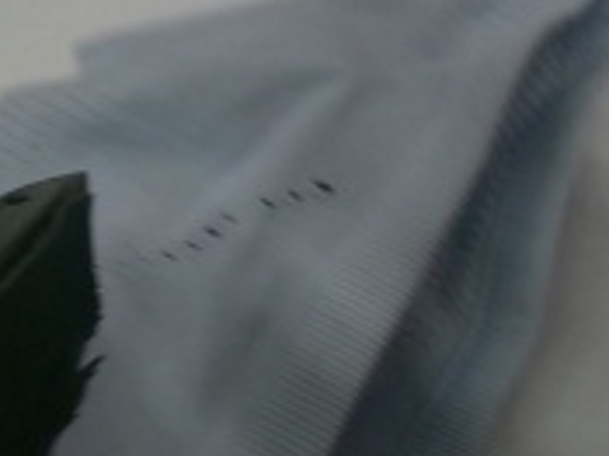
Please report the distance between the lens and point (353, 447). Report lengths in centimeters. 13.2 centimeters
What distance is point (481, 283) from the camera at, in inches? 6.1 inches
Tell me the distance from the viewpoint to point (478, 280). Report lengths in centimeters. 15.5 centimeters
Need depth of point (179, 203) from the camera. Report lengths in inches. 5.3 inches
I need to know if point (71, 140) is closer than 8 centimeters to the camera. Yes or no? No
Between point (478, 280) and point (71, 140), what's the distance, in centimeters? 8.6 centimeters
